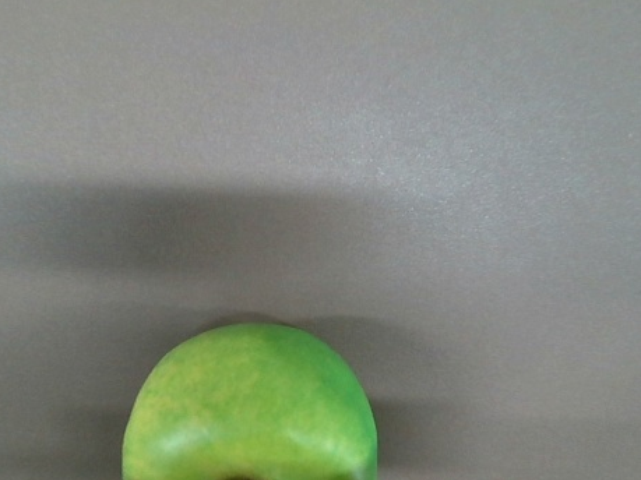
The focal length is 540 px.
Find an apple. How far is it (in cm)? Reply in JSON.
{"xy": [250, 441], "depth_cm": 14.6}
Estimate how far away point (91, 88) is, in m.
0.189
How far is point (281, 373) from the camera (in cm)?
15.6
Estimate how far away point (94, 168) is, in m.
0.194
